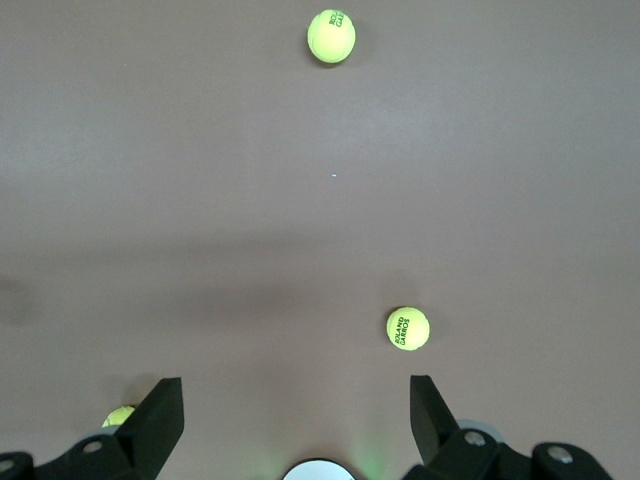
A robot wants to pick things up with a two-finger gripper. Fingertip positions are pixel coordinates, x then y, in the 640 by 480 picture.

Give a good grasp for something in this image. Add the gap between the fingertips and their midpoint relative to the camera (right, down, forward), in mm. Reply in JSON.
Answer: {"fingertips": [[383, 337], [430, 314]], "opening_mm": 86, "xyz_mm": [138, 138, 633]}

